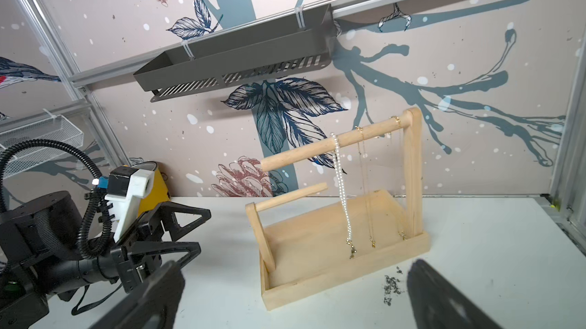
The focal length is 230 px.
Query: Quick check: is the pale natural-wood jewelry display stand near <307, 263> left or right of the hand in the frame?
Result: right
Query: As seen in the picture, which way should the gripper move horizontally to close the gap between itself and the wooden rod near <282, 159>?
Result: left
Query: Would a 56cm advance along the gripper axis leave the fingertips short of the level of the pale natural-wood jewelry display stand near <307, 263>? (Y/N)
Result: N
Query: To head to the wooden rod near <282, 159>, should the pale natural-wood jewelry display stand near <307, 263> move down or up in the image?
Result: up
